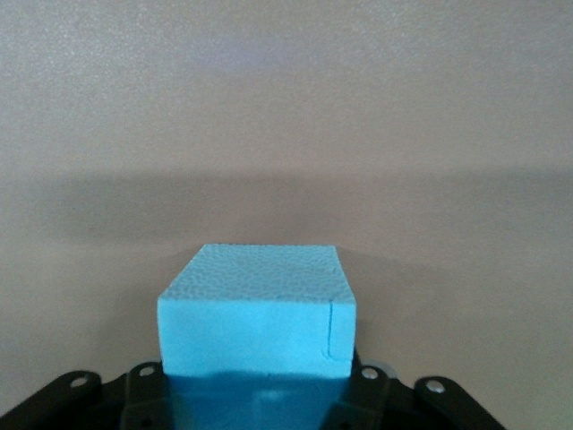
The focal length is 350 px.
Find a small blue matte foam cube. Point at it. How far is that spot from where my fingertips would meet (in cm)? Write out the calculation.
Where the fingertips would meet: pixel (267, 350), depth ~ 16.4 cm
Small blue matte foam cube: pixel (269, 309), depth ~ 10.3 cm
Ahead = object depth - fingertip depth = 10.3 - 16.4 = -6.1 cm
Right of the fingertips ~ 0.5 cm
Down from the fingertips ~ -3.5 cm
Distance = sqrt(ahead**2 + right**2 + down**2) = sqrt((-6.1)**2 + 0.5**2 + (-3.5)**2) = 7.1 cm
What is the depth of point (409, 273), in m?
0.155
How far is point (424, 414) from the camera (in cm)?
10.1
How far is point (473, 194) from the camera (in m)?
0.144
